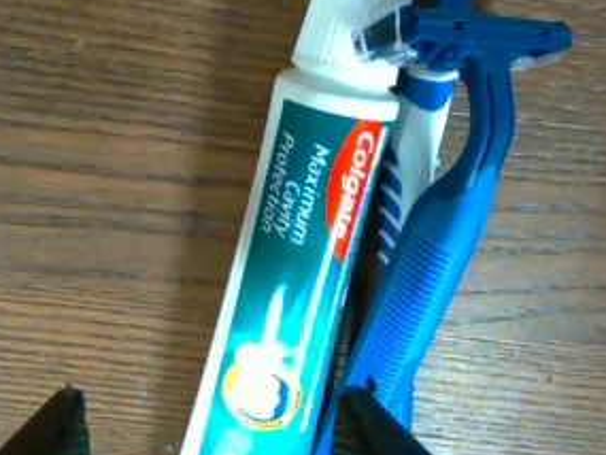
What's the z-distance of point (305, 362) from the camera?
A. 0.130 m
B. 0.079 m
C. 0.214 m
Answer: A
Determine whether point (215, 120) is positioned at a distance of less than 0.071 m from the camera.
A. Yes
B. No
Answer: B
